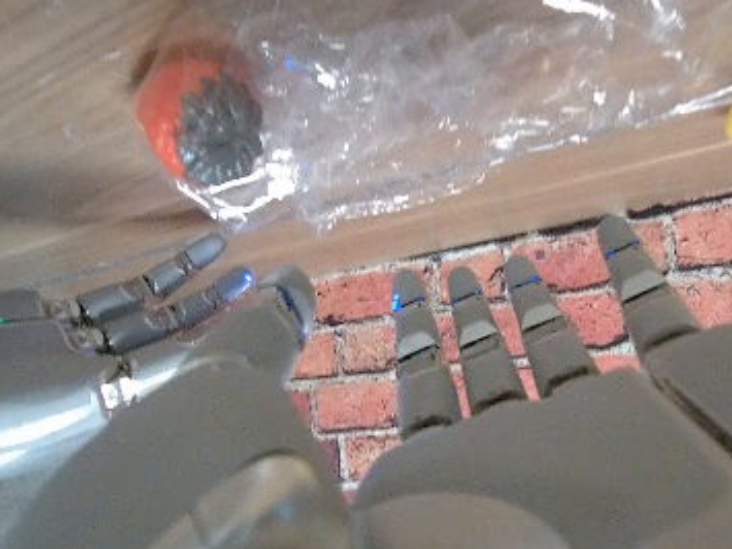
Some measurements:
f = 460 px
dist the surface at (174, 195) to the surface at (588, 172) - 30.5 centimetres.
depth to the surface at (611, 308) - 49.9 centimetres.
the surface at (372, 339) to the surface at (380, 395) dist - 7.2 centimetres.
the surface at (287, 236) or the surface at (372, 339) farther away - The surface at (372, 339).
